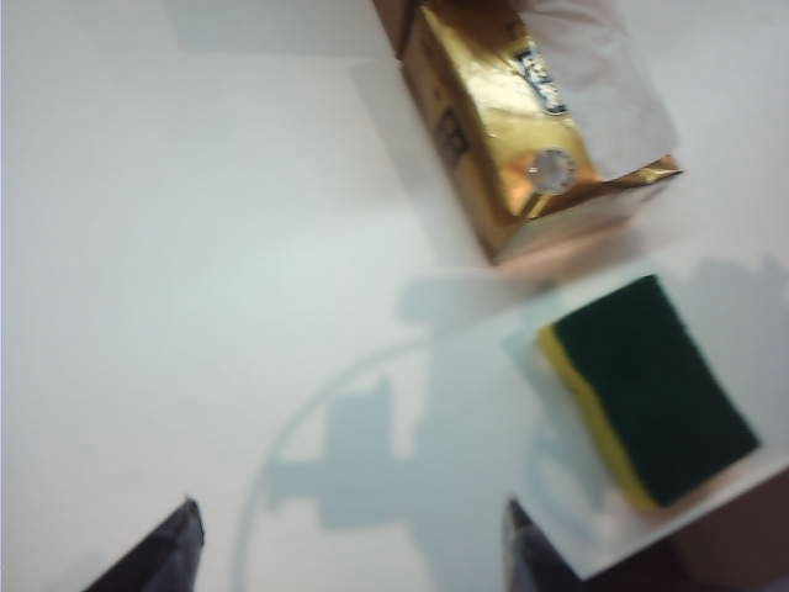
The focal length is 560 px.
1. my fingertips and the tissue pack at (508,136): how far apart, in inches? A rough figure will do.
9 in.
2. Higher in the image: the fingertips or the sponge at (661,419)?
In the image, the sponge at (661,419) appears higher than the fingertips.
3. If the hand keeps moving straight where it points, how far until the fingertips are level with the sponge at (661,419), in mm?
Estimated 153 mm.
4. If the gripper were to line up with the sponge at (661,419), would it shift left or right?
It's right for the sponge at (661,419).
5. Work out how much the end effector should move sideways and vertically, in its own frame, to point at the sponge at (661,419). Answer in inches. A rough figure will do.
It's 5 in to the right and 4 in down in the gripper's frame.
